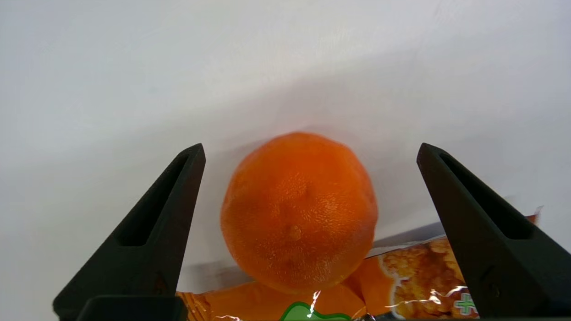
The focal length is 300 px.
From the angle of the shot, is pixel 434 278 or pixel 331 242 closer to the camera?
pixel 331 242

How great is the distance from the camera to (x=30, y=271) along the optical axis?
21.0cm

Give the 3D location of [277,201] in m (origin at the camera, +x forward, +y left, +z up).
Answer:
(0.115, 0.003, -0.016)

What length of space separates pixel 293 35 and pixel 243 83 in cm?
3.9

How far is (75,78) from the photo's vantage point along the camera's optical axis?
179 millimetres

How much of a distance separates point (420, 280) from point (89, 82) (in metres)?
0.222

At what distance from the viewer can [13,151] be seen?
191mm

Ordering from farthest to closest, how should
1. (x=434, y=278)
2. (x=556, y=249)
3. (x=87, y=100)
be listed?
(x=87, y=100) > (x=434, y=278) > (x=556, y=249)

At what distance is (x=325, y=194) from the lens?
0.375 ft

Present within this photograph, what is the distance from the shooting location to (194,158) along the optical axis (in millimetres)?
115

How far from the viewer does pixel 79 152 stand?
189 millimetres

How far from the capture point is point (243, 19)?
0.550 feet

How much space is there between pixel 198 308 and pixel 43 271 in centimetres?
13.0

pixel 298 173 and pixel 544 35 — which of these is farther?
pixel 544 35

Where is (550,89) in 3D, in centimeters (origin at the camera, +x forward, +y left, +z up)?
(16.8, -15.5, 4.2)

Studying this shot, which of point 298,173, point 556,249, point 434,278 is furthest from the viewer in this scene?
point 434,278

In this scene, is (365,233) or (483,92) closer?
(365,233)

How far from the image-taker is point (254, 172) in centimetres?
12.3

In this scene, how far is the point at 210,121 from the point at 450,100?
14.4 cm

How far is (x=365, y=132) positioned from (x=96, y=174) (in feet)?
0.567

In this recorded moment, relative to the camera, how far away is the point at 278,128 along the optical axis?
0.591 ft

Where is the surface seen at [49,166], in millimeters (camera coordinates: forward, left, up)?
(192, 151, -4)

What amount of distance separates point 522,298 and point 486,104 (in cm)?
14.0
